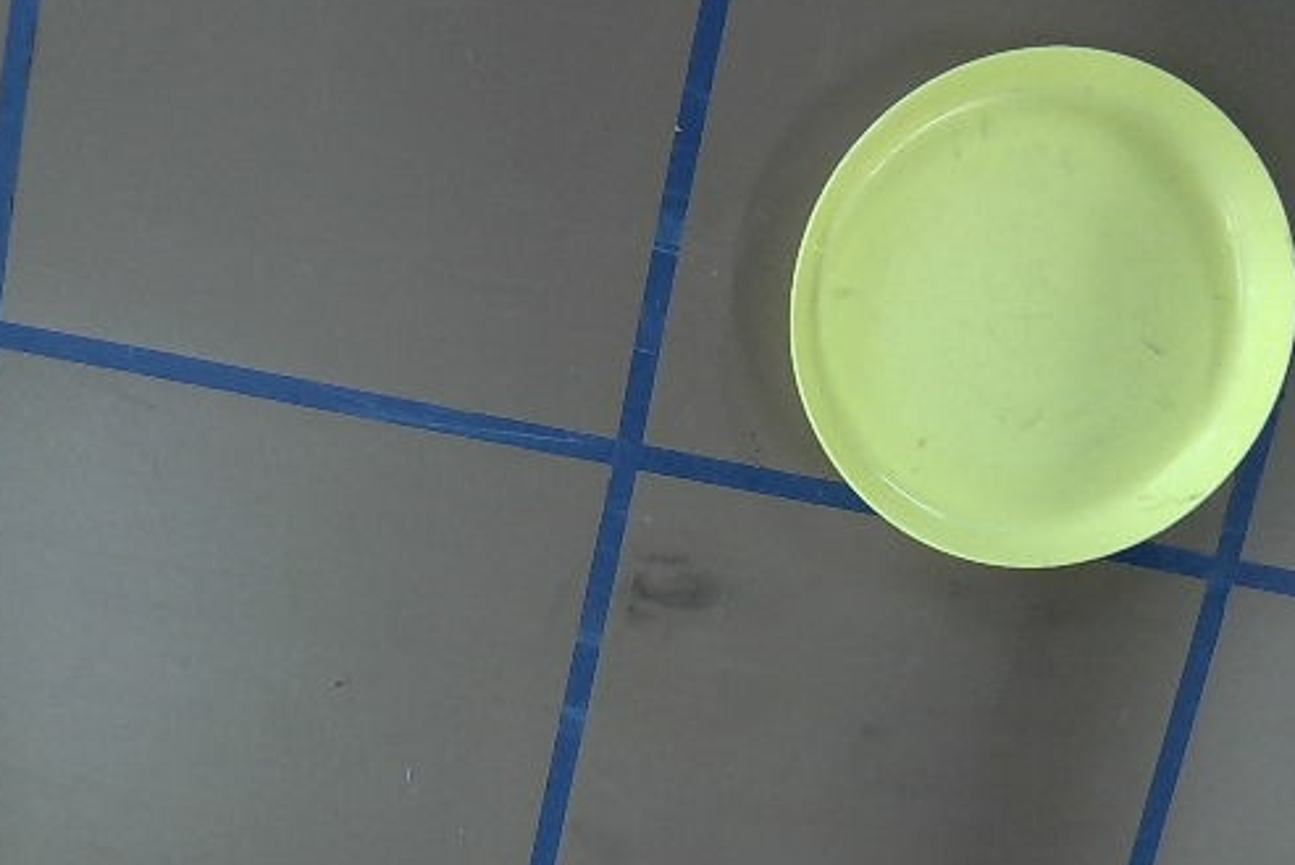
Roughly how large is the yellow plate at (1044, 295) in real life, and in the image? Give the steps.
Actual span ≈ 18.3 cm
Edge pixels: (858, 491), (1228, 121)
Span in the image = √((1228 - 858)² + (491 - 121)²) = 523 px
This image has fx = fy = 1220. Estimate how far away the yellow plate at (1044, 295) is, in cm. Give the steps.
Distance = focal length × actual span / span in the image = 1220 × 18.3 / 523 = 42.7 cm
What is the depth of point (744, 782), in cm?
48.5
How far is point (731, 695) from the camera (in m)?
0.48
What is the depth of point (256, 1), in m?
0.43
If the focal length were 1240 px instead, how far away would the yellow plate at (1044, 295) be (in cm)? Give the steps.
Distance = focal length × actual span / span in the image = 1240 × 18.3 / 523 = 43.4 cm
